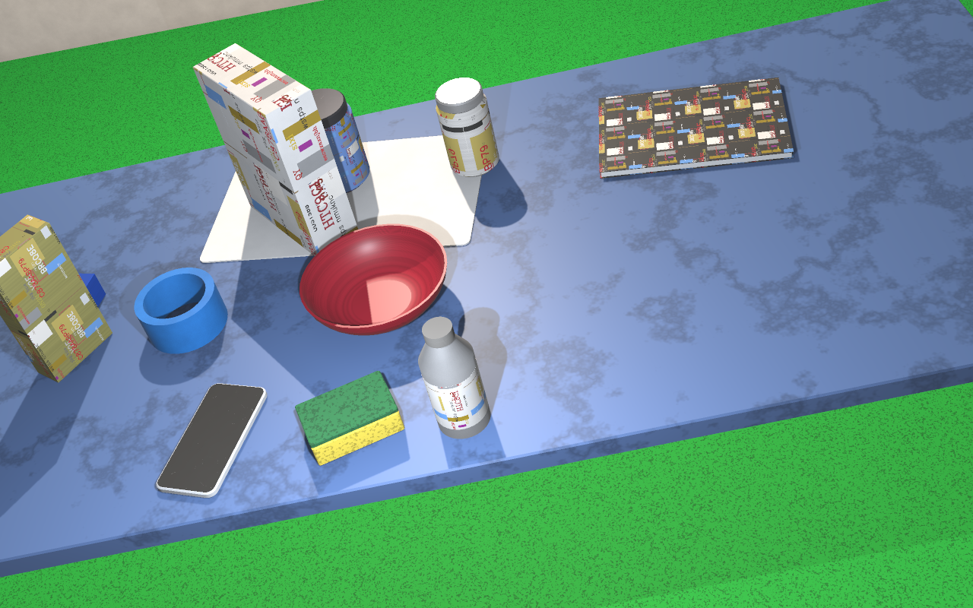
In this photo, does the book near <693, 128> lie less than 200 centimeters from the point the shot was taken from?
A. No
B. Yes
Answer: B. Yes
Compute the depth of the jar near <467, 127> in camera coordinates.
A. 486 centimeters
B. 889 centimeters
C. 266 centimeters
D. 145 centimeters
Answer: D. 145 centimeters
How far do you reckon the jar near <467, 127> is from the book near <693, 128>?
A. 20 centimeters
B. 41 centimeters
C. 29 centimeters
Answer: C. 29 centimeters
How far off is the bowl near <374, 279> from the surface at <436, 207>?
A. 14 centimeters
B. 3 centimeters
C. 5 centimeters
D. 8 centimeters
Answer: A. 14 centimeters
